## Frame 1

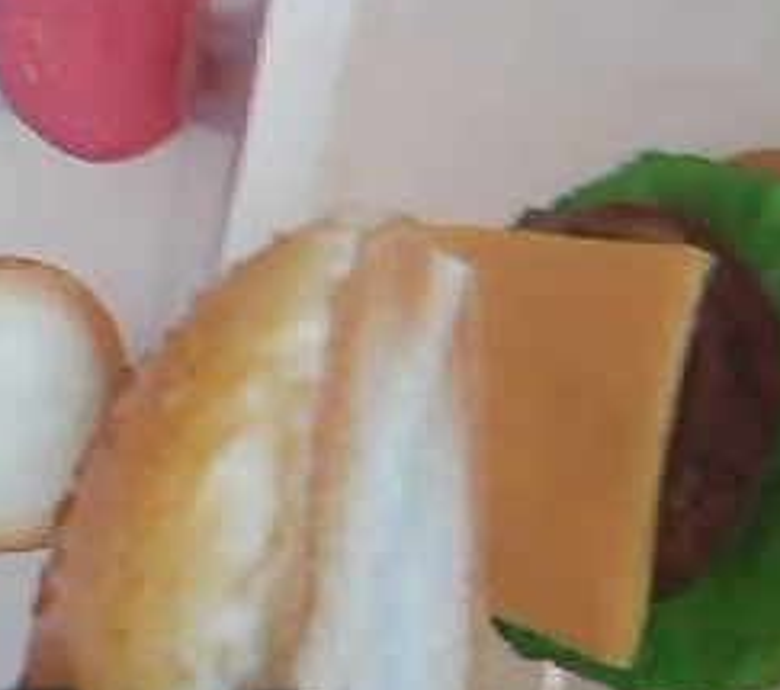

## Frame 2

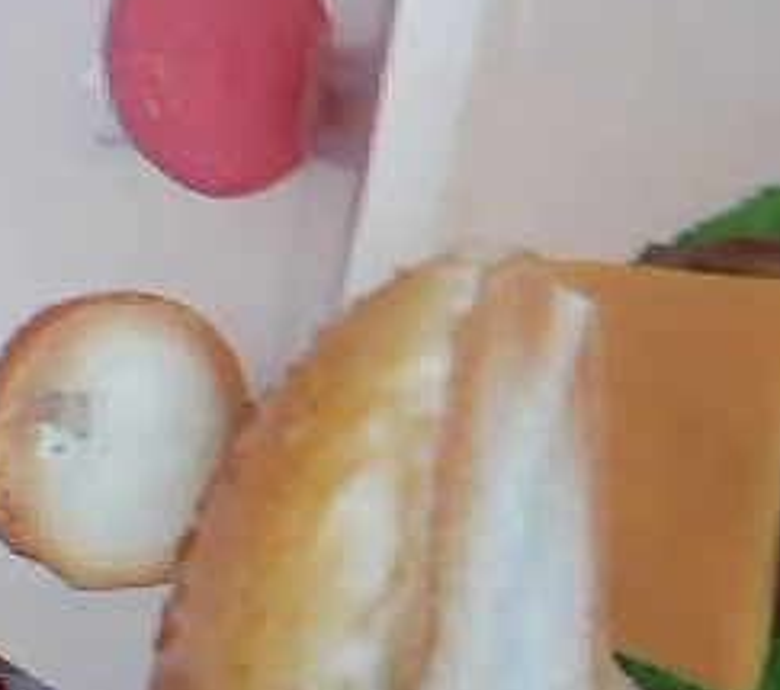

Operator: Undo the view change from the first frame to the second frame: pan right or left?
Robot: Right.
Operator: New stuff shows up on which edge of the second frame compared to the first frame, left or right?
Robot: Left.
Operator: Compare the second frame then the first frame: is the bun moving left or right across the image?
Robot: Left.
